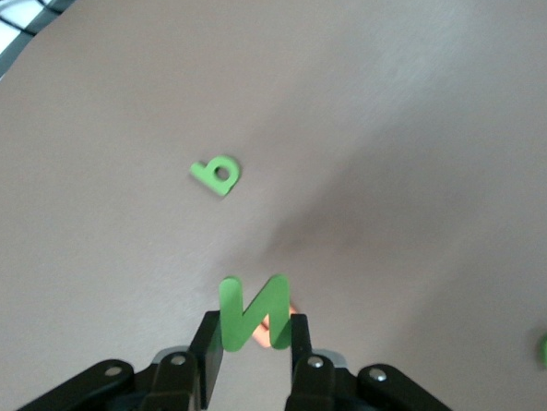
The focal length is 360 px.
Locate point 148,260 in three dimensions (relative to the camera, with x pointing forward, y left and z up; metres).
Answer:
(0.263, 0.091, -0.041)

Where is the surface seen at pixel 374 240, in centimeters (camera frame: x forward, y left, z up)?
(26.1, -7.4, -2.6)

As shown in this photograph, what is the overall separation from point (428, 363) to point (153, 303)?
0.673 ft

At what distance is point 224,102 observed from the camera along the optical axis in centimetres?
26.7

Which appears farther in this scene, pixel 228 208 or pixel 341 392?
pixel 228 208

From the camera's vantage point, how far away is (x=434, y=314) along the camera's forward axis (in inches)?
10.15

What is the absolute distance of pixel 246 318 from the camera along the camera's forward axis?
0.150 metres

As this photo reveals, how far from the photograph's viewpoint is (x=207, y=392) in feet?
0.420

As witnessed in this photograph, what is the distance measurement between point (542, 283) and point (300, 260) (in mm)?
179

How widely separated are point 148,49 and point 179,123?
6.2 cm

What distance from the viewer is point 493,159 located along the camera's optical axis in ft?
0.860

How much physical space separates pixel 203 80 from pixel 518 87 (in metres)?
0.237

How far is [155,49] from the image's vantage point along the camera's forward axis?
0.887 feet

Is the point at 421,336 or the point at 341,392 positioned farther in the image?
the point at 421,336

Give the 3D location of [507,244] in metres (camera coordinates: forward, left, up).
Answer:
(0.259, -0.173, -0.029)

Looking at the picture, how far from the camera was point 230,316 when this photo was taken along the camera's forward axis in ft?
0.493

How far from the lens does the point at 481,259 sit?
25.9 centimetres

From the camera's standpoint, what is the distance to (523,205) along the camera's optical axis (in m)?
0.260

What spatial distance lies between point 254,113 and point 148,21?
0.353 ft

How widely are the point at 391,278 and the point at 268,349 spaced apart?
0.103 metres

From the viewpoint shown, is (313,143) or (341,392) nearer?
(341,392)
